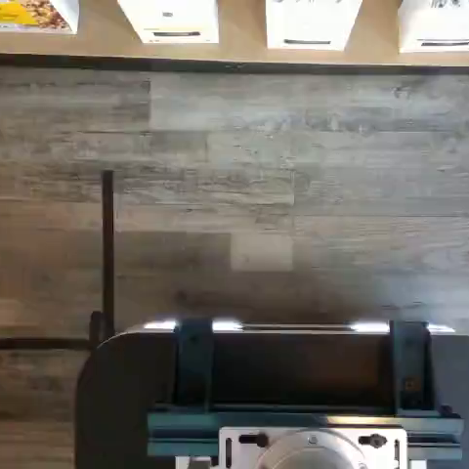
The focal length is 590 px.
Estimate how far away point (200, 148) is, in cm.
100.1
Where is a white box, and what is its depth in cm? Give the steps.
Location: (172, 20)
Opposite edges: (130, 21), (217, 21)
Size in the image = 217 - 130 = 87 px
Physical size ≈ 12.4 cm
Distance from the camera = focal length * physical size / size in the image = 590 * 12.4 / 87 = 84.1 cm
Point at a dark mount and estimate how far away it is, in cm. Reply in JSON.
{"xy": [194, 366], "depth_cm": 66.0}
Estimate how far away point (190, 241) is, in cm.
99.9
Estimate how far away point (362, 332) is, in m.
0.673
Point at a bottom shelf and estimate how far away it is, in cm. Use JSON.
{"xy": [238, 47], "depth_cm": 93.1}
